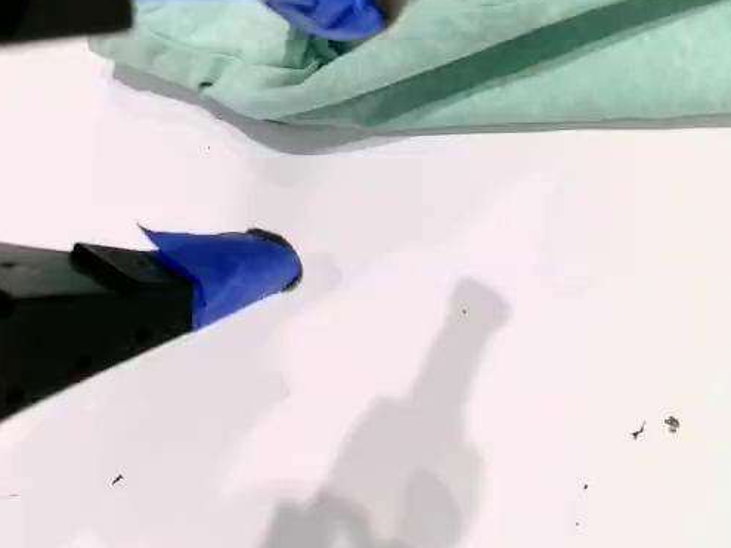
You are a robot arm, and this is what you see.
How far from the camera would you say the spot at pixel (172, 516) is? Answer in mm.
Roughly 178mm

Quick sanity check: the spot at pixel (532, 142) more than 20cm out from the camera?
No

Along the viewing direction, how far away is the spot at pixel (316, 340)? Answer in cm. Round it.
Roughly 16cm

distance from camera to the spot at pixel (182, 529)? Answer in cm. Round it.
Roughly 17cm

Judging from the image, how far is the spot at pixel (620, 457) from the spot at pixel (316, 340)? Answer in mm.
Roughly 82mm

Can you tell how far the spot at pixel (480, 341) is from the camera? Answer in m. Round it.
Roughly 0.14m

